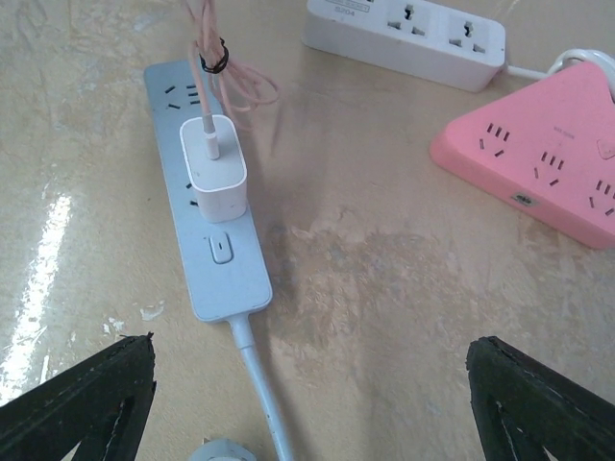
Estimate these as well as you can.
Query: Which way, left or right in the camera view, would the white power strip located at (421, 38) need to slide to close the horizontal gap with the plug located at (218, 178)?
Result: left
Query: Is 'go left' good advice for getting the gripper to the socket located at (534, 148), judging by the camera view?
Result: no
Query: If I put my fingers on the right side of the plug, from the camera's view, are they between the plug and the socket?
Result: yes
Query: If the gripper closed right now aiming at the white power strip, on which side of the gripper, from the camera's view, would the white power strip be left behind, left or right?
Result: right
Query: If the camera may only move in a straight line, which of the white power strip or the plug is the longer trip to bump?
Result: the white power strip
Query: If this photo were flipped upside down, would the white power strip appear below the socket?
Result: yes
